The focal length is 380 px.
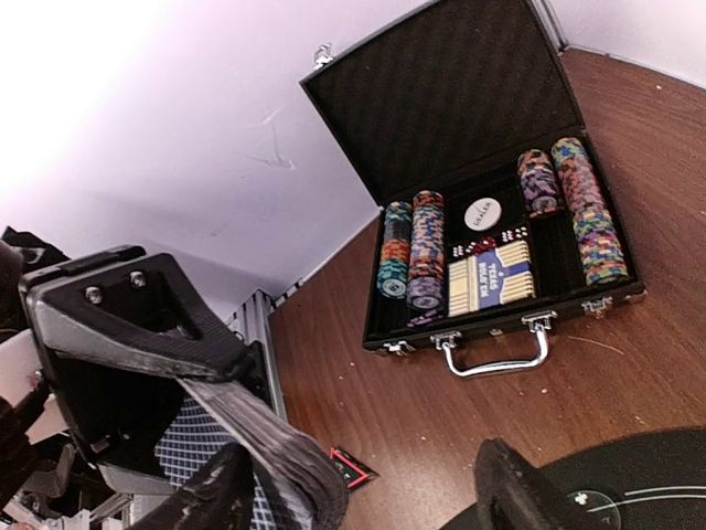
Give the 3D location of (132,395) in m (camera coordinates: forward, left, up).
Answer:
(0.137, 0.099, -0.059)

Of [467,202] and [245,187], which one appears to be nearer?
[467,202]

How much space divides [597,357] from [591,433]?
6.6cm

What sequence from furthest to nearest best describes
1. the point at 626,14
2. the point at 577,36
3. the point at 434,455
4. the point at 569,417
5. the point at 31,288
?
the point at 577,36
the point at 626,14
the point at 434,455
the point at 569,417
the point at 31,288

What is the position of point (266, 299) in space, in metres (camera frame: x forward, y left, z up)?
(0.683, 0.171, -0.071)

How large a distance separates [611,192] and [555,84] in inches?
5.62

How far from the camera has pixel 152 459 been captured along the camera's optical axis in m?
0.121

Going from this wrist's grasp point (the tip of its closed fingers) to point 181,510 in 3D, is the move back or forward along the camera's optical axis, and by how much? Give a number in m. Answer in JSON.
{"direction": "back", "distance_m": 0.035}

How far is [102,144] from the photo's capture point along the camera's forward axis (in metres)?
0.447

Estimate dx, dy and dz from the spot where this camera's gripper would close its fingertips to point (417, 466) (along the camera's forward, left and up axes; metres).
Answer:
(0.233, -0.056, -0.144)

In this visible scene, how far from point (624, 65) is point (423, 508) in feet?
2.024

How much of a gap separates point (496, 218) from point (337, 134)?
0.764 ft

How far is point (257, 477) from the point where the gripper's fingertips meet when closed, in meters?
0.029

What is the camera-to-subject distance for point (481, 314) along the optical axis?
331 millimetres

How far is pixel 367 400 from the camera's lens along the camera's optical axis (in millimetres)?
406

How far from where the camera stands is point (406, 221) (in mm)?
465

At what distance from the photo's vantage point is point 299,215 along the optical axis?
24.36 inches

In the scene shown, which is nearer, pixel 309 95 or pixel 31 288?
pixel 31 288

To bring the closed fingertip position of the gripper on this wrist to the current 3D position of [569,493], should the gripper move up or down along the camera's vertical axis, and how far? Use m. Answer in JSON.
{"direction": "down", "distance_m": 0.127}

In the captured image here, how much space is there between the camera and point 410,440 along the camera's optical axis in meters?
0.345

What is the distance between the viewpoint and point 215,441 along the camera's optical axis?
3.91 inches

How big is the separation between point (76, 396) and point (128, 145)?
47.2 cm

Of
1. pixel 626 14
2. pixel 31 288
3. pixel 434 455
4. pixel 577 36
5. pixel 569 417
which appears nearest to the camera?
pixel 31 288

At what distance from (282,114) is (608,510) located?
0.594 m

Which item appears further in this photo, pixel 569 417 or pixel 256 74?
pixel 256 74

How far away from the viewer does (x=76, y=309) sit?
0.100 meters

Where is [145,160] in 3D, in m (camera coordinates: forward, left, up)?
(0.486, 0.319, 0.151)
